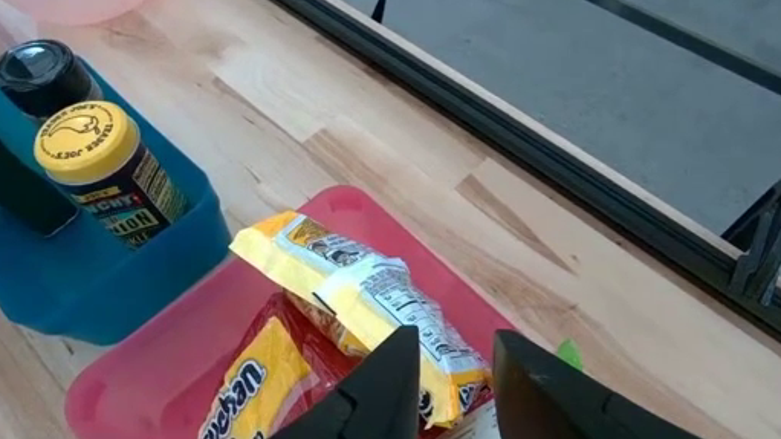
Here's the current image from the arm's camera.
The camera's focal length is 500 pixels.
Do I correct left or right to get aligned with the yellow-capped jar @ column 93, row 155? left
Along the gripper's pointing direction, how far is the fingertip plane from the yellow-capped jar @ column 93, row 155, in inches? 6.1
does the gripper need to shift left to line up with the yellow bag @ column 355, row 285 yes
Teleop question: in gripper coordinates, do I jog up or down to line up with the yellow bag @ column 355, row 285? down
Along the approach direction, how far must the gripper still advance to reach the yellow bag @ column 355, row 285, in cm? 8.7
